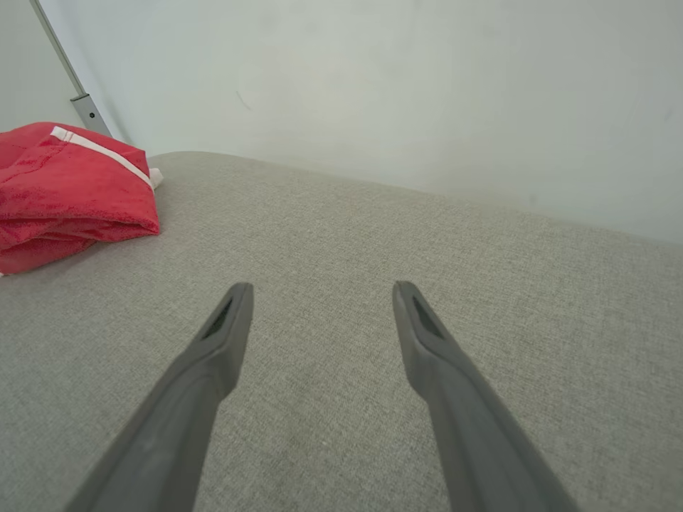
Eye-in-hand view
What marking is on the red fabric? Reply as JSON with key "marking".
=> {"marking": "white stripe"}
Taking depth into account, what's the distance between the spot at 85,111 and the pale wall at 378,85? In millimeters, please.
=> Estimated: 754 mm.
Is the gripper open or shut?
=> The gripper is open.
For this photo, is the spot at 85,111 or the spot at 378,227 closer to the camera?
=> the spot at 378,227
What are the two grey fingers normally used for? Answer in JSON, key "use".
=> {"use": "gripping objects"}
